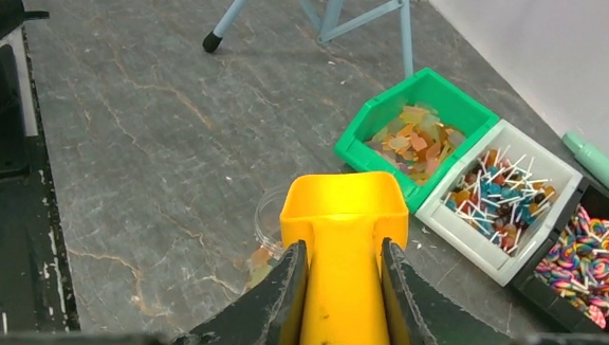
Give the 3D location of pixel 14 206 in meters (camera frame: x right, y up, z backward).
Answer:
(-0.255, -0.031, -0.430)

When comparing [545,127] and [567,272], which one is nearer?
[567,272]

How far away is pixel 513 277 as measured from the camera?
1.455 ft

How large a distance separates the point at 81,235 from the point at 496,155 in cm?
46.7

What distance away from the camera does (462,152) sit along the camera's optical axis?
0.496 meters

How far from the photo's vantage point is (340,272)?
144mm

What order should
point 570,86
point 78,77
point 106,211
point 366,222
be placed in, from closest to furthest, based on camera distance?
point 366,222 → point 106,211 → point 78,77 → point 570,86

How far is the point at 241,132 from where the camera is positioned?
0.557 metres

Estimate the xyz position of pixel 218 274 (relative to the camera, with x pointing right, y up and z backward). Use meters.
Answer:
(-0.078, -0.094, -0.425)

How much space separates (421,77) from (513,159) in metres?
0.156

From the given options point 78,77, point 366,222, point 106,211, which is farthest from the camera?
point 78,77

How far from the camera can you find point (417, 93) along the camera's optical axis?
1.987ft

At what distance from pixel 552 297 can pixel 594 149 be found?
33.1cm

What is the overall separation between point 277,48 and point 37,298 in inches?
18.13

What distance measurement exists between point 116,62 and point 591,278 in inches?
24.15

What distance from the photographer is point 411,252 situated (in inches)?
19.16

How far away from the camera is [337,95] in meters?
0.650

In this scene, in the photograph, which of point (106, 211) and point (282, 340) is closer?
point (282, 340)

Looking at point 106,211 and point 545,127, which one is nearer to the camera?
point 106,211

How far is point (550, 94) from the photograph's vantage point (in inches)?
29.41

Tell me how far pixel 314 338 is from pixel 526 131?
68.4 cm

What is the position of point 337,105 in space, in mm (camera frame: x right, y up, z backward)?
(48, 92, -635)

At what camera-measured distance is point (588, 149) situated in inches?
25.65
